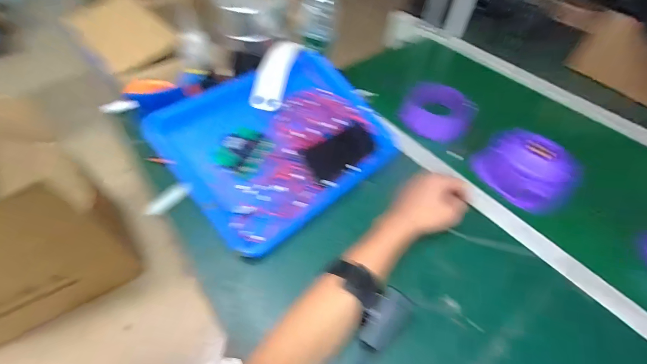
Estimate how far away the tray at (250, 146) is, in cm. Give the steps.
Opposite edges: (190, 196), (346, 79)
True size ≈ 32.5 cm
Size in pixels = √((346 - 190)² + (196 - 79)²) = 195 px
Focal length ≈ 300 px
Depth = focal length · true size / size in pixels = 300 · 32.5 / 195 = 50.0 cm
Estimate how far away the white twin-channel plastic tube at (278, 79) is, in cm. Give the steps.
Opposite edges: (287, 41), (261, 110)
True size ≈ 12.9 cm
Size in pixels = √((287 - 261)² + (110 - 41)²) = 74 px
Depth = focal length · true size / size in pixels = 300 · 12.9 / 74 = 52.3 cm
